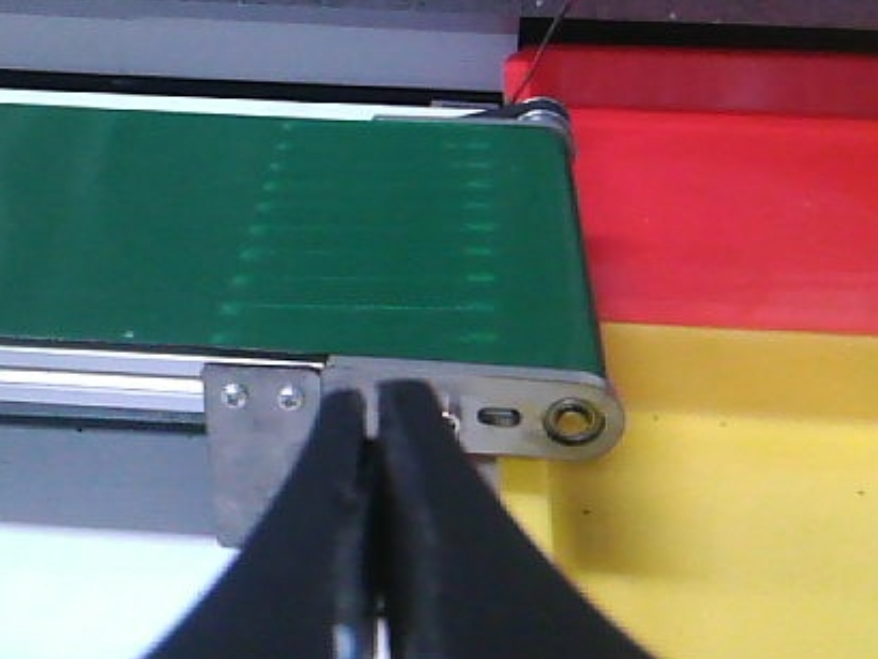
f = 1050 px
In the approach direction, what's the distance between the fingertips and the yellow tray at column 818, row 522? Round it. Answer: ~0.17m
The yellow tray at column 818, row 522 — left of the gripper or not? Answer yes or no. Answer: no
